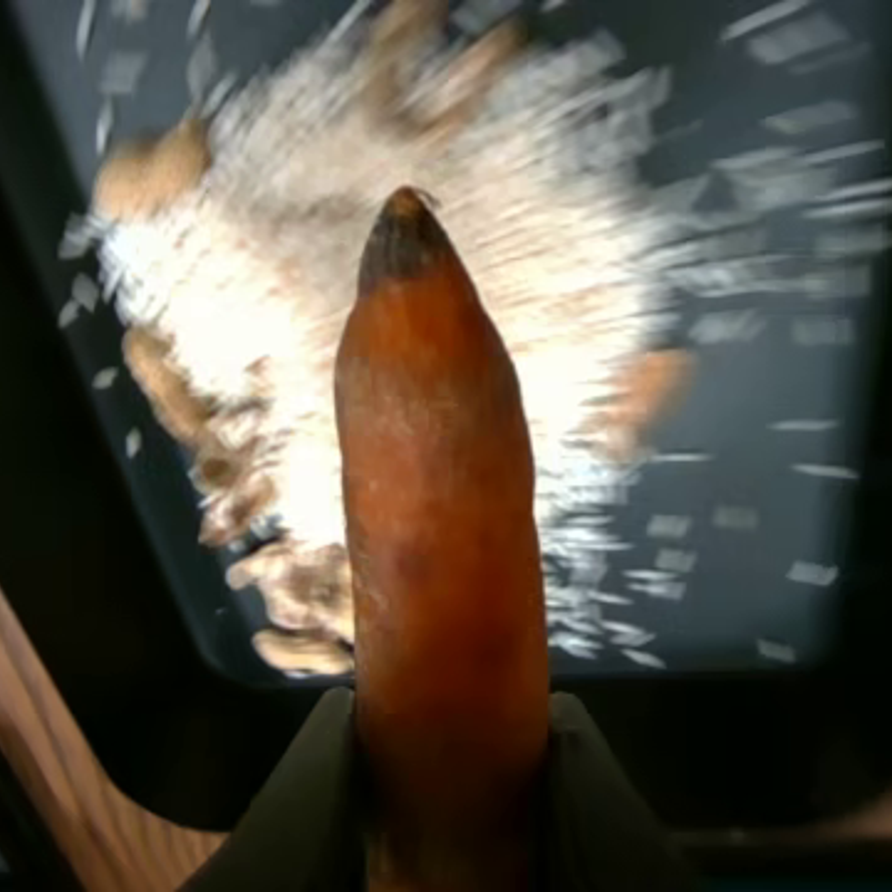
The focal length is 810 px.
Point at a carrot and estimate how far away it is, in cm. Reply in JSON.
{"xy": [434, 442], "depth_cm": 7.2}
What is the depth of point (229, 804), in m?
0.205
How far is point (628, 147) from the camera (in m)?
0.143
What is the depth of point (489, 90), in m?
0.140
